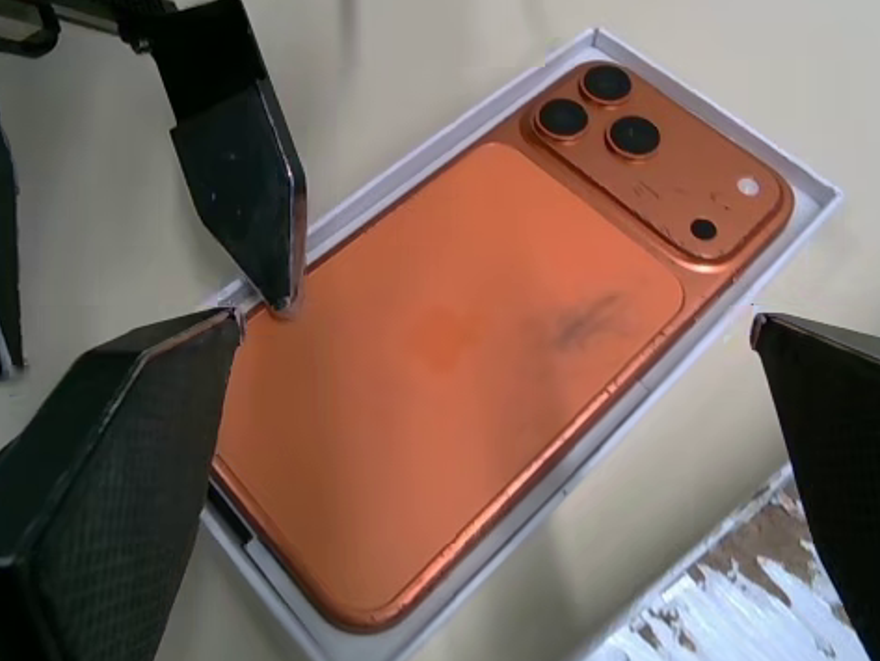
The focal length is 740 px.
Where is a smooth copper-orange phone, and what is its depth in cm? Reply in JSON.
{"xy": [458, 367], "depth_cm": 16.6}
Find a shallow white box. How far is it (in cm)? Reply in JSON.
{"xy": [800, 194], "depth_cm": 21.6}
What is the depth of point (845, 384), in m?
0.080
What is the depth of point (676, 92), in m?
0.228
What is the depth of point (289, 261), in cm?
15.5
